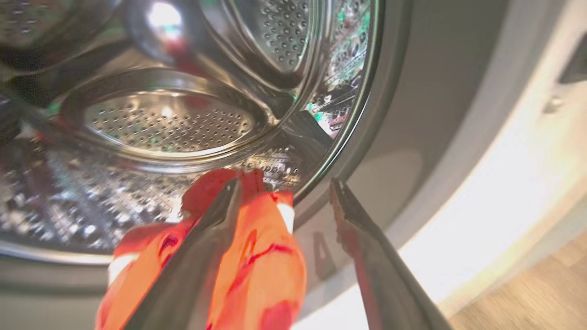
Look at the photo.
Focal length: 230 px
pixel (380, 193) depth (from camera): 12.6 cm
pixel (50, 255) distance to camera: 15.9 cm
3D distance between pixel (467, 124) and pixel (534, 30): 3.7 cm
